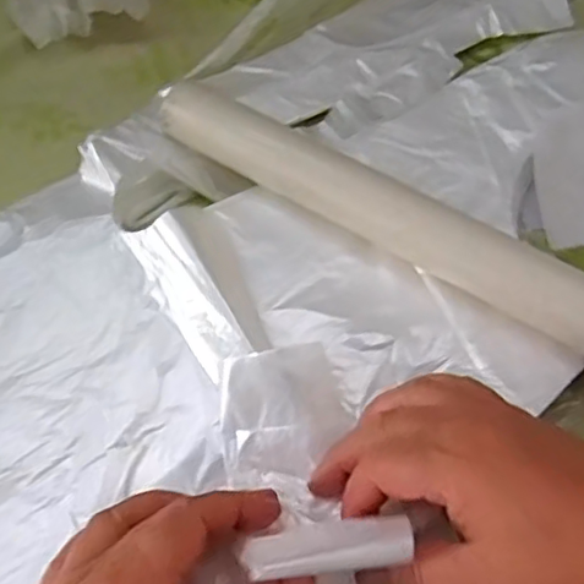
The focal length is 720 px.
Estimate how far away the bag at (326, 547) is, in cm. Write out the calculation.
Endpoints: (238, 557), (414, 538)
True span ~ 7.1 cm
Span in the image = sqrt((414 - 238)**2 + (557 - 538)**2) = 177 px
Depth = focal length * true span / span in the image = 720 * 7.1 / 177 = 28.9 cm
